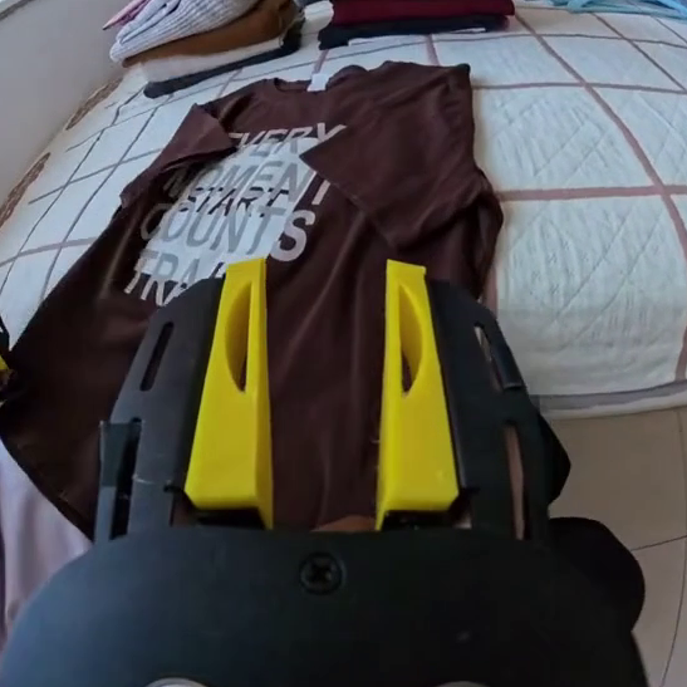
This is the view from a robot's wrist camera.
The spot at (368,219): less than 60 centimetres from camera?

yes

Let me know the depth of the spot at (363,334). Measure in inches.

10.1 inches

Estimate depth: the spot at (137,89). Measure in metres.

0.689 metres

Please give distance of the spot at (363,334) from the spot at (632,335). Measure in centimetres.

21.5 centimetres

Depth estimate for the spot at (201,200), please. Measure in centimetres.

34.5 centimetres

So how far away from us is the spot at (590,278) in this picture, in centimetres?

22.4 centimetres

